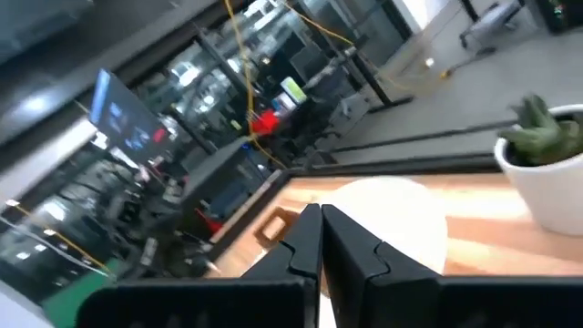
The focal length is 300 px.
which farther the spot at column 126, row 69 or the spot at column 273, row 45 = spot at column 273, row 45
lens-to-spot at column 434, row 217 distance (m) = 0.34
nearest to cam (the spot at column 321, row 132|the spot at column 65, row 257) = spot at column 65, row 257
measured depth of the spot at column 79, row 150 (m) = 2.91
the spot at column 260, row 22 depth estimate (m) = 3.60
